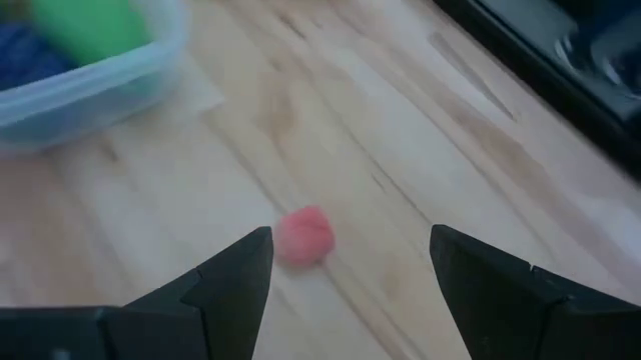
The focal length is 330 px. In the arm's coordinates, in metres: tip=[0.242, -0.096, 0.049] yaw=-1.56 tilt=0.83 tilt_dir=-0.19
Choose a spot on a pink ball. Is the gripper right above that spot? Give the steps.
Pink ball: at (303, 233)
Where the gripper would land: (313, 275)
Gap right in the picture ≈ -0.009 m
Gap up in the picture ≈ 0.015 m
Picture right, in the arm's axes = (cos(yaw), sin(yaw)) = (cos(-1.56), sin(-1.56)) = (0.011, -1.000)
Picture up, in the arm's axes = (-sin(yaw), cos(yaw)) = (1.000, 0.011)
Move = gap right · picture right + gap up · picture up = -0.009 · (0.011, -1.000) + 0.015 · (1.000, 0.011) = (0.015, 0.009) m
New position = tip + move = (0.242, -0.096) + (0.015, 0.009) = (0.257, -0.087) m
Distance to move = √(0.015² + 0.009²) = 0.017 m
Lined up (within 0.02 m)? 0.017 < 0.02, so yes
